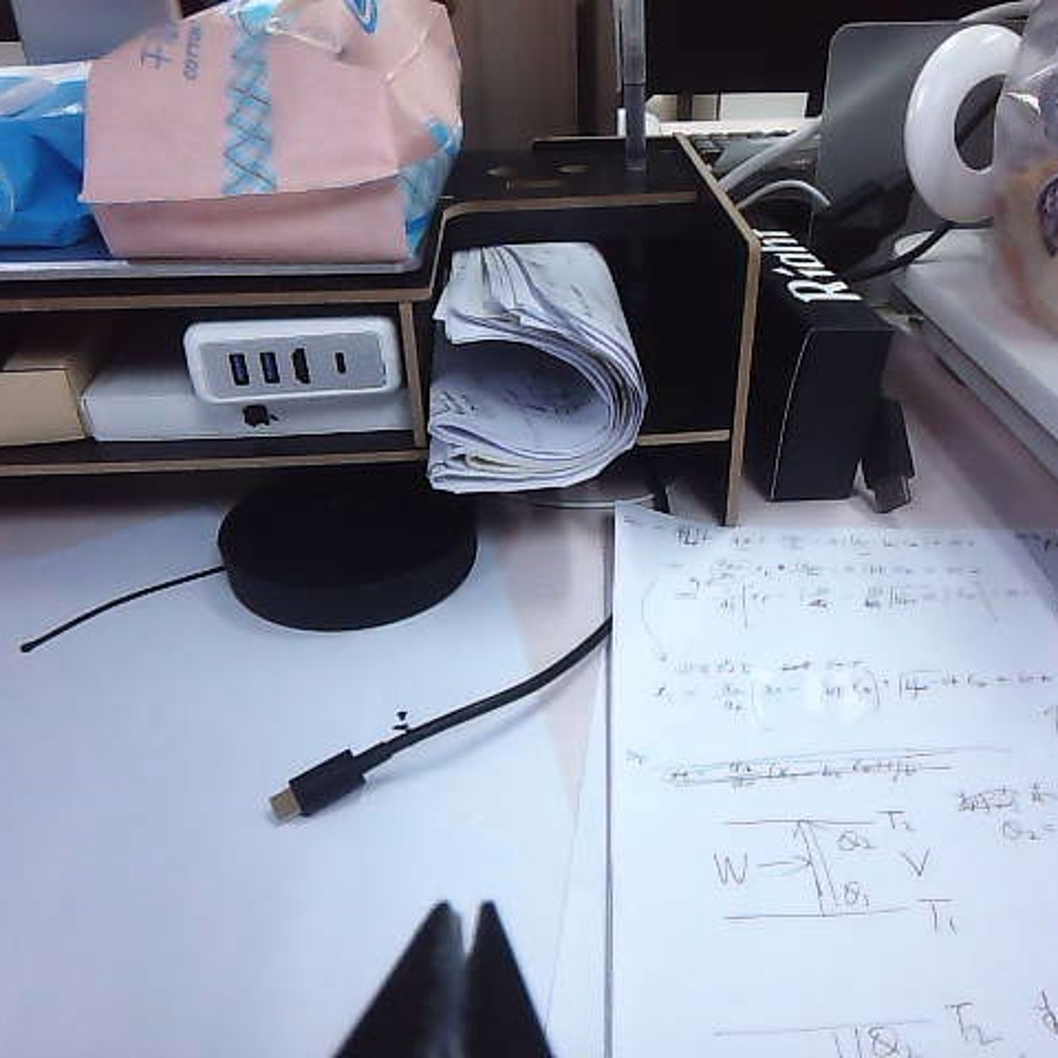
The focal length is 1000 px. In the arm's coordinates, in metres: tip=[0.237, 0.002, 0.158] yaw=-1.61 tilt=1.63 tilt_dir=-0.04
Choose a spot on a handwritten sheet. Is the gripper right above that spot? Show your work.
Handwritten sheet: pixel (907, 752)
Where the gripper would land: below the picture
Error right in the picture ≈ 0.106 m
Error up in the picture ≈ 0.175 m
Picture right, in the arm's axes = (cos(yaw), sin(yaw)) = (cos(-1.61), sin(-1.61)) = (-0.039, -0.999)
Picture up, in the arm's axes = (-sin(yaw), cos(yaw)) = (0.999, -0.039)
Move = error right × picture right + error up × picture up = 0.106 × (-0.039, -0.999) + 0.175 × (0.999, -0.039) = (0.171, -0.113) m
New position = tip + move = (0.237, 0.002) + (0.171, -0.113) = (0.408, -0.111) m
Length of the move = √(0.171² + (-0.113)²) = 0.205 m
Lined up (within 0.02 m)? 0.205 ≥ 0.02, so no
